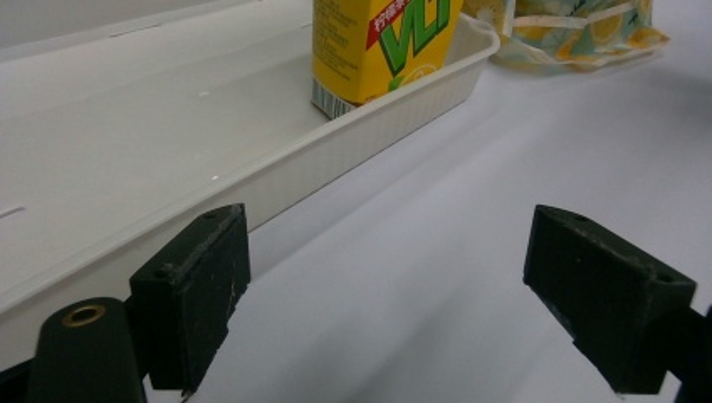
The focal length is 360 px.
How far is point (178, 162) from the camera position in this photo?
0.180 metres

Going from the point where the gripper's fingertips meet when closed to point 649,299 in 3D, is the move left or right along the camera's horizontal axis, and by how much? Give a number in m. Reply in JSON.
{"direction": "right", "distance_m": 0.044}

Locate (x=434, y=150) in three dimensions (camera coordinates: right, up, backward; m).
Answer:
(0.046, 0.029, -0.209)

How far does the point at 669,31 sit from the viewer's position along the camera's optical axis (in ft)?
1.168

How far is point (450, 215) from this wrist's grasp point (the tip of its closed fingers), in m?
0.077

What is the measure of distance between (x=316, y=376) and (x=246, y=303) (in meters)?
0.039

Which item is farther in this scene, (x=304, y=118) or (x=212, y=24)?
(x=212, y=24)

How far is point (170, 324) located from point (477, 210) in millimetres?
155

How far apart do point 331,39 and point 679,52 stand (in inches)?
13.69

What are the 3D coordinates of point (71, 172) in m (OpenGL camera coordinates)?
(-0.132, 0.013, -0.168)

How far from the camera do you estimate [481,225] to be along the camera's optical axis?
178 millimetres

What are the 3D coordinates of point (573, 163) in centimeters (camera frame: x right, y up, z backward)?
(13.1, 2.2, -21.5)

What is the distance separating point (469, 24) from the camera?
0.230 meters

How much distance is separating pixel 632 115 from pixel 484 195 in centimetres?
15.5

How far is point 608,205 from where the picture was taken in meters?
0.196

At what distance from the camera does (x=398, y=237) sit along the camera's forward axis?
169mm

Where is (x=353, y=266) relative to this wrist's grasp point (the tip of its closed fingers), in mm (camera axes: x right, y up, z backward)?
(-11, -22, -45)

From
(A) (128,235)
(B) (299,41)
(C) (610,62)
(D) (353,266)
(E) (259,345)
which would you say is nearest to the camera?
(A) (128,235)

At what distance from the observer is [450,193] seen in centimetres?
18.9

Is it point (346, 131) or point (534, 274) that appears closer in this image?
point (534, 274)

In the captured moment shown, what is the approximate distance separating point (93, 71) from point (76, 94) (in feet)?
0.074

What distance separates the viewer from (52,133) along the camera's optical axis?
0.182m

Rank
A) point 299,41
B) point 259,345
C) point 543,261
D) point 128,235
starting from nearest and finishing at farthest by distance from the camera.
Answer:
point 543,261
point 128,235
point 259,345
point 299,41

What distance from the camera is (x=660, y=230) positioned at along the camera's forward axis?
0.189 metres

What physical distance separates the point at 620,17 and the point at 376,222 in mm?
307

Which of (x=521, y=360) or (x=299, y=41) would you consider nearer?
(x=521, y=360)

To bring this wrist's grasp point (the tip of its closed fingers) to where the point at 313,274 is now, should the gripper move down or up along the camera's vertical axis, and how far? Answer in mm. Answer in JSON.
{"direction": "down", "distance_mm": 24}
